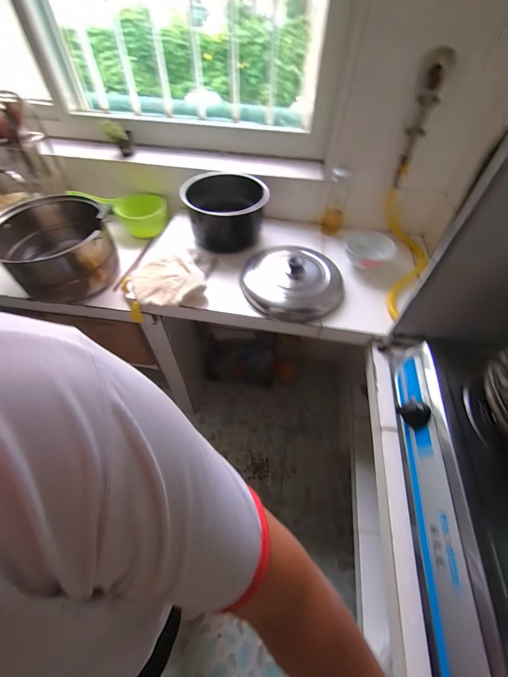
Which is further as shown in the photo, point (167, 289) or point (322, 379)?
point (322, 379)

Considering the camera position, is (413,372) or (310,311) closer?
(413,372)

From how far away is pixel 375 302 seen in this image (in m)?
0.708

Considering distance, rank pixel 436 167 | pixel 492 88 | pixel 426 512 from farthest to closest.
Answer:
1. pixel 436 167
2. pixel 492 88
3. pixel 426 512

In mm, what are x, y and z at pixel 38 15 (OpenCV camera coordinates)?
(-565, -845, 756)

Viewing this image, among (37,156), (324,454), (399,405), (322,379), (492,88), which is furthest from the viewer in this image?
(322,379)

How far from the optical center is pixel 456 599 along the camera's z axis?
1.270ft

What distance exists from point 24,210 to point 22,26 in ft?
1.610

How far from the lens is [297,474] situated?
1.270m

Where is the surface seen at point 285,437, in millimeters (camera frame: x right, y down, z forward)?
(148, 468, 1360)

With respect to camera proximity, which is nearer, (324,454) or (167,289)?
(167,289)

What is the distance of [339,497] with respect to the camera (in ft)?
3.828

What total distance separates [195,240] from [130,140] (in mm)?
400

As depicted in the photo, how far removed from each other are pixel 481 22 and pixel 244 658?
1744 millimetres

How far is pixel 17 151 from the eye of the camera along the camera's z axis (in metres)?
0.873

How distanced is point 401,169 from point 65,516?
93.0 cm

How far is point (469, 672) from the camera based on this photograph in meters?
0.339

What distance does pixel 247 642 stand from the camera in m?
0.933

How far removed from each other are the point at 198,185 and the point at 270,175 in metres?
0.224

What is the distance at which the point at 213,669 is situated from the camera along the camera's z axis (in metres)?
0.898

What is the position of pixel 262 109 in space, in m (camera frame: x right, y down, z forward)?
(0.039, -1.041, 1.314)

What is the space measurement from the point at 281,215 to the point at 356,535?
967 millimetres

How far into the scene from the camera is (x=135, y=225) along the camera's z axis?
0.919m
